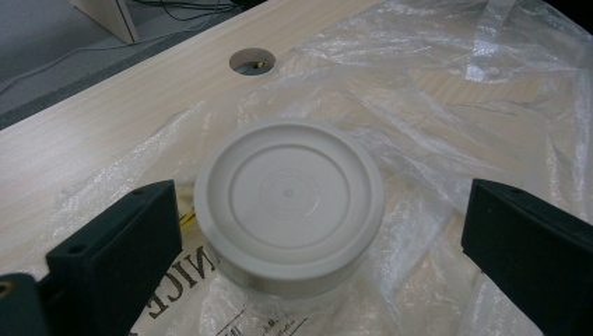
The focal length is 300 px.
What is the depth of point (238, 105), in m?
0.181
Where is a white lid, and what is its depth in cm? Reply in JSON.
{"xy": [288, 199], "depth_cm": 13.0}
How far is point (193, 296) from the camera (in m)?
0.177
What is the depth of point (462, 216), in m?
0.202
